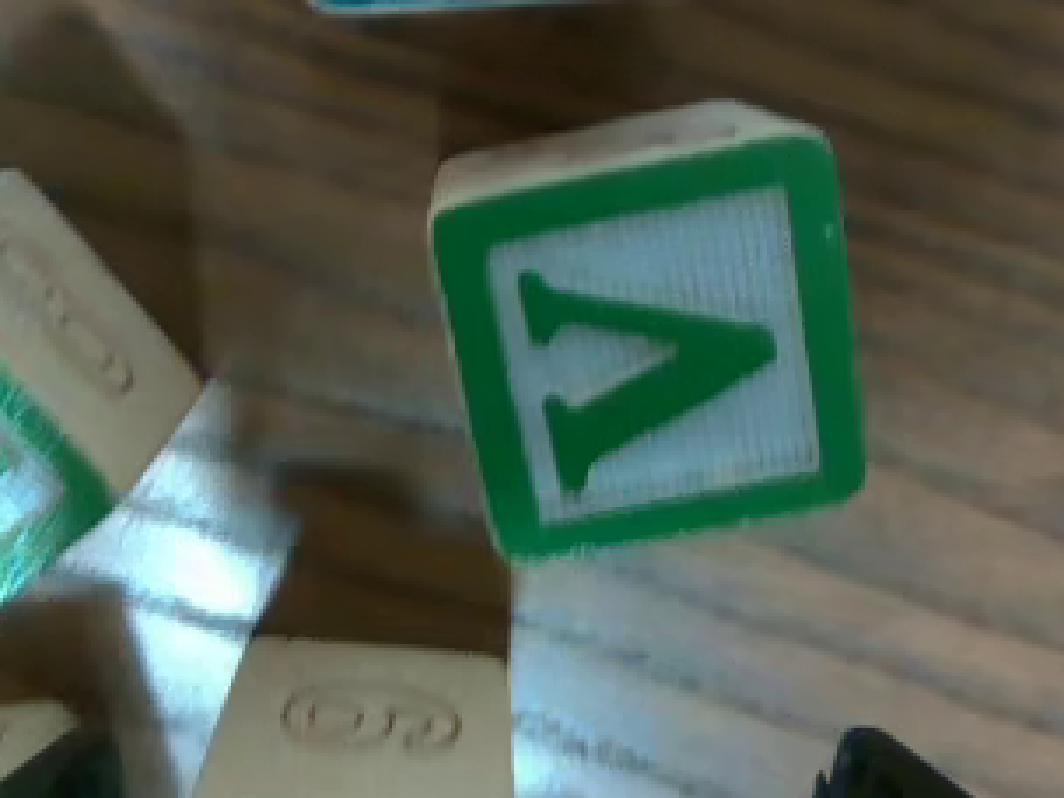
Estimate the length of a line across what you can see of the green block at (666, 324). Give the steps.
Real size: about 3.0 cm
Edges: (459, 366), (850, 288)
Size in the image = sqrt((850 - 459)^2 + (366 - 288)^2) = 399 px
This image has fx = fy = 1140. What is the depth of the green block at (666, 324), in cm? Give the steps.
Distance from the camera = focal length * real size / size in the image = 1140 * 3.0 / 399 = 8.6 cm
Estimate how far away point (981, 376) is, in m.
0.119
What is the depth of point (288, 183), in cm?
11.3
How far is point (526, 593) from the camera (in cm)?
12.6
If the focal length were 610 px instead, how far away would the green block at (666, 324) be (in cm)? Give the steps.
Distance from the camera = focal length * real size / size in the image = 610 * 3.0 / 399 = 4.6 cm
